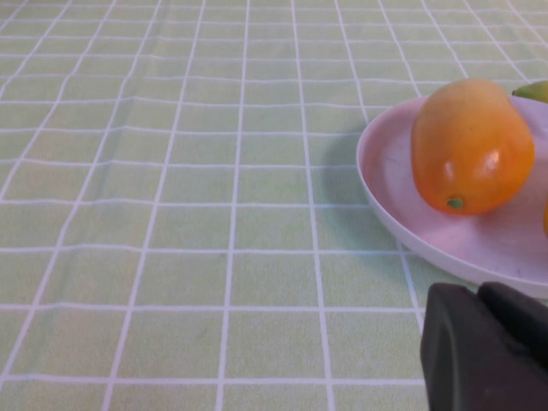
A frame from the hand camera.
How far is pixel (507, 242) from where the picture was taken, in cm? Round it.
30 cm.
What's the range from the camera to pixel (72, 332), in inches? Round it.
Maybe 10 in.
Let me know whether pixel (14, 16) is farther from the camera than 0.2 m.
yes
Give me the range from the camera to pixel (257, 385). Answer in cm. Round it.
Estimated at 23 cm.
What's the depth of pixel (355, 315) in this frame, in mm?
Its depth is about 260 mm.
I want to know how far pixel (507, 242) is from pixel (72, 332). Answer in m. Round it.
It's about 0.24 m.
